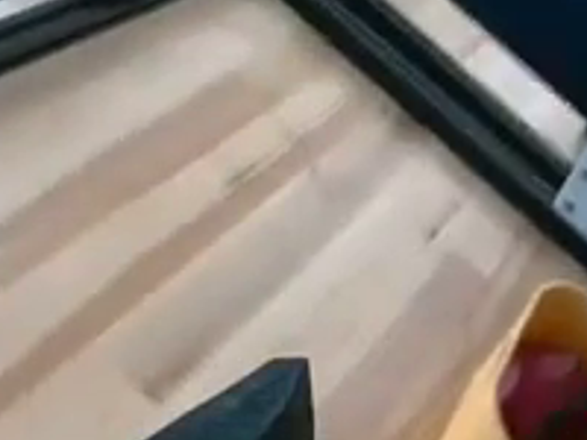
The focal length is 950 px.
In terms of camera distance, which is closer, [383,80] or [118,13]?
[118,13]

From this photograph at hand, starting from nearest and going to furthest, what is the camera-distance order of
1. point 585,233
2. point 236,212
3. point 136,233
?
point 136,233
point 236,212
point 585,233

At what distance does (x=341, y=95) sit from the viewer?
668mm

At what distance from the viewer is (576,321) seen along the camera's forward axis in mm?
512

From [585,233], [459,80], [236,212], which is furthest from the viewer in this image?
[459,80]

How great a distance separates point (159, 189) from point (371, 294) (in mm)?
133

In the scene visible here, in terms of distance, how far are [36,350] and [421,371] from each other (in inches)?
8.27

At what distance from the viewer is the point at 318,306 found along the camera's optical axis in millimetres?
529

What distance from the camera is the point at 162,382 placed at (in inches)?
17.85

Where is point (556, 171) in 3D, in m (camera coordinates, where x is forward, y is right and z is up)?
(0.710, 0.202, 0.037)

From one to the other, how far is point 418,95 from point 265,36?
117mm

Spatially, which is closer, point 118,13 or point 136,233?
point 136,233

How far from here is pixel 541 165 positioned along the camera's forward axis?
2.327ft

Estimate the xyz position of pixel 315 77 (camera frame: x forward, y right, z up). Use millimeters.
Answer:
(668, 17, 99)

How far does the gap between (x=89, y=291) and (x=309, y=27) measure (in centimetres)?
31.3

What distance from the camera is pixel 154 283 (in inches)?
19.21

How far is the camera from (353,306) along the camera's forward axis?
1.780 feet

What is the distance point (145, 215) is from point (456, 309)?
19.8 cm

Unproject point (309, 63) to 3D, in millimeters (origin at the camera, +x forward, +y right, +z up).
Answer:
(674, 14, 110)

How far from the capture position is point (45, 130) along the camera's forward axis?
52.0 centimetres

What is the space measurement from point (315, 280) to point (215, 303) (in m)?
0.07

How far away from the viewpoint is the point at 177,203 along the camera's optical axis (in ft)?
1.74
